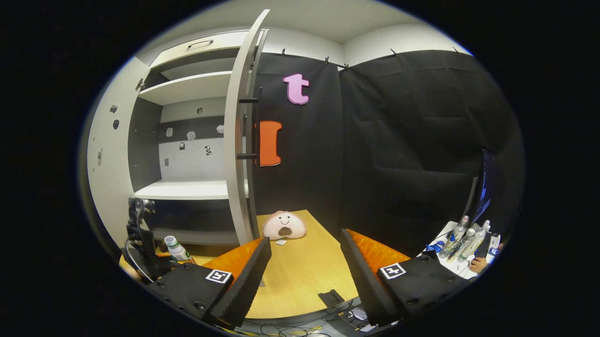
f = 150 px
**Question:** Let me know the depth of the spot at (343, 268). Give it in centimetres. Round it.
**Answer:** 51 cm

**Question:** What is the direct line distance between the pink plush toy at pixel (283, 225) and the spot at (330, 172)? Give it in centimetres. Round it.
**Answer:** 61 cm

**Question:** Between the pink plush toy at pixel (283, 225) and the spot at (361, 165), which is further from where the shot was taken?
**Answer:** The spot at (361, 165)

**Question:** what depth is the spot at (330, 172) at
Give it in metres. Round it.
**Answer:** 1.14 m

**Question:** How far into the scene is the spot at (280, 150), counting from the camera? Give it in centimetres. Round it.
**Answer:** 99 cm

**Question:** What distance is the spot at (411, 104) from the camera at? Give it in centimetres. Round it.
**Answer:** 62 cm

